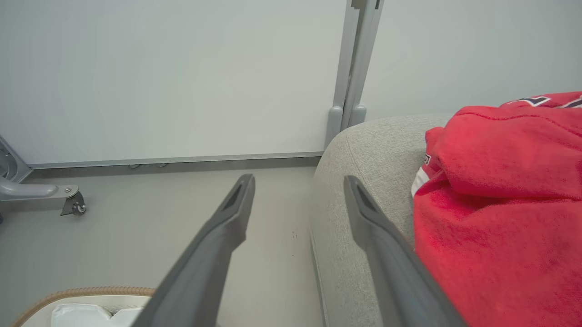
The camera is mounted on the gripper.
more remote of the clothing at x=500, y=205 and the seat at x=364, y=150: The seat.
distance from camera to point x=384, y=116: 26 inches.
point x=182, y=127 depth (from camera): 24 inches.
estimated depth of point x=375, y=156: 12 inches.
point x=294, y=309 depth: 18 inches.
